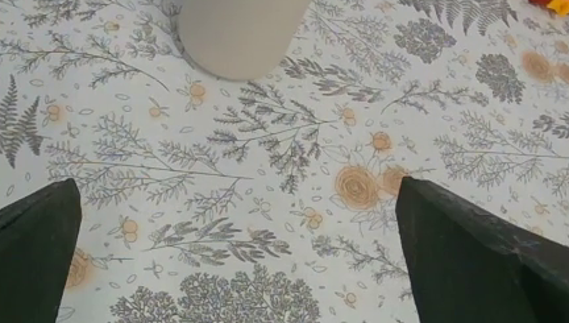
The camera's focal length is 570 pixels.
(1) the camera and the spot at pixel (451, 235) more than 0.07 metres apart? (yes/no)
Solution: yes
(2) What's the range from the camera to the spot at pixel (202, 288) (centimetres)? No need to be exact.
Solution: 41 centimetres
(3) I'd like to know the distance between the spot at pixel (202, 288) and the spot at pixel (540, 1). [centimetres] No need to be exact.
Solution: 53 centimetres
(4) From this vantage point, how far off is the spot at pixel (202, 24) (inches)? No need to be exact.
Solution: 17 inches
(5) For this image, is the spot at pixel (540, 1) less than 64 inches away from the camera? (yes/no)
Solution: yes
